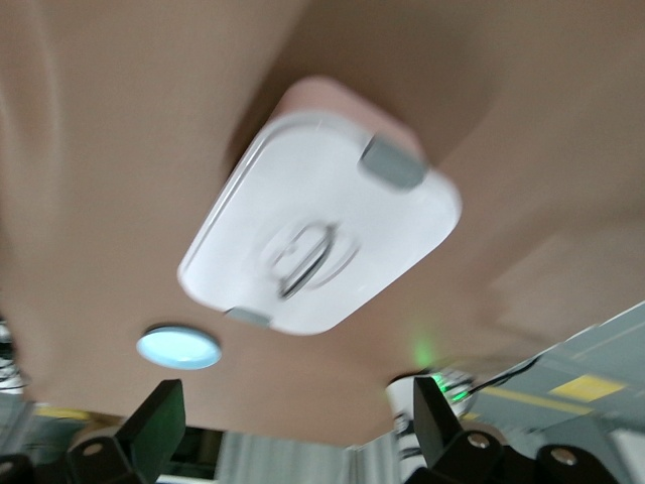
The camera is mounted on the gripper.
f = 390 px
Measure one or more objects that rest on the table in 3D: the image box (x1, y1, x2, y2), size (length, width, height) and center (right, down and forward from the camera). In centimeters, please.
- pink box with white lid: [178, 77, 461, 335], [32.6, 23.1, 16.0], [-1.7, -4.3, 50.5] cm

